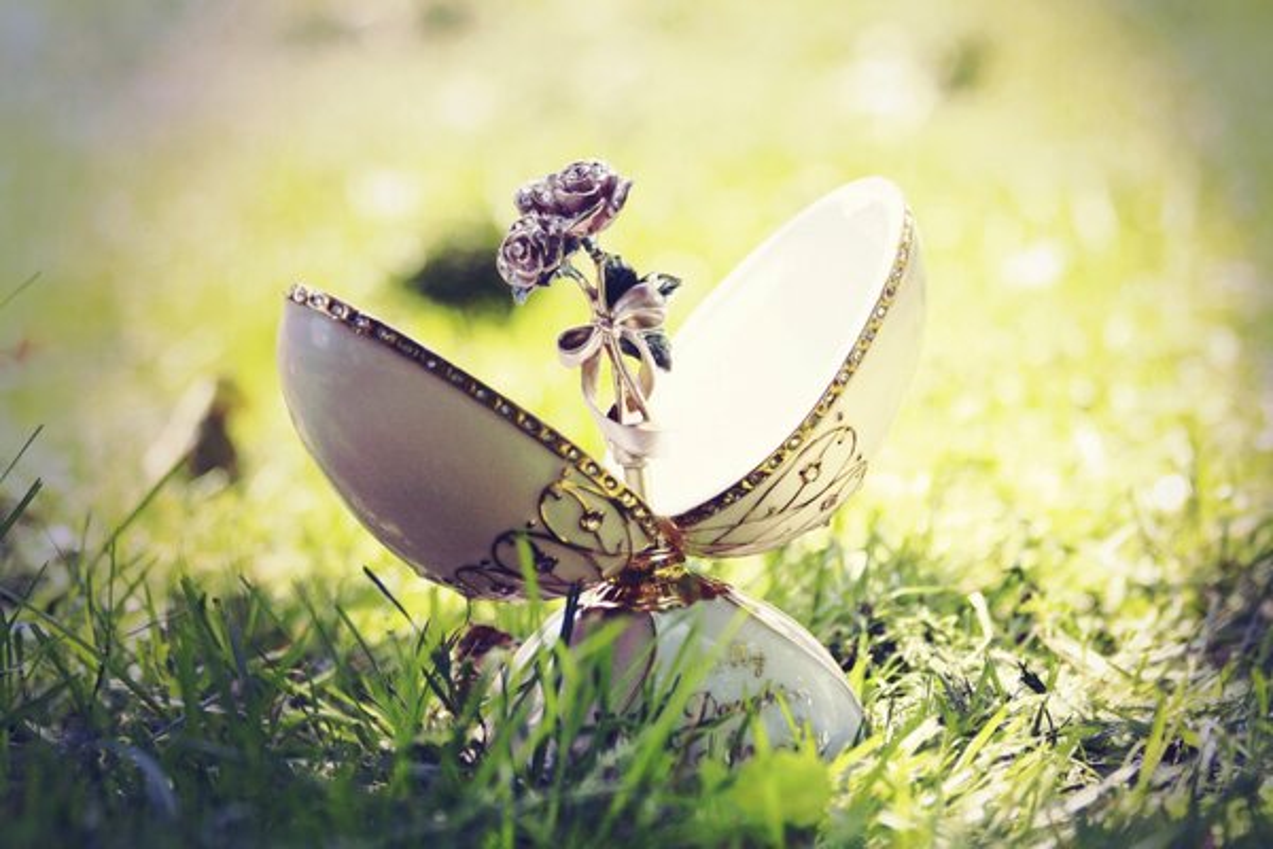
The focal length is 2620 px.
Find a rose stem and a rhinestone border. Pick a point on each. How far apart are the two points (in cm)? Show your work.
Rose stem: pixel (620, 374), depth ≈ 54.2 cm
Rhinestone border: pixel (482, 397), depth ≈ 51.5 cm
Gap across the image ≈ 2.7 cm
Depth gap = 54.2 − 51.5 = 2.7 cm
Distance = √(gap across the image² + depth gap²) = √(2.7² + 2.7²) = 3.8 cm
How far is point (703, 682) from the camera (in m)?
0.546
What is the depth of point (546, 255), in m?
0.532
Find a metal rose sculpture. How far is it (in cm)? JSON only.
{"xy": [607, 296], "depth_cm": 54.1}
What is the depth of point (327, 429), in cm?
52.7
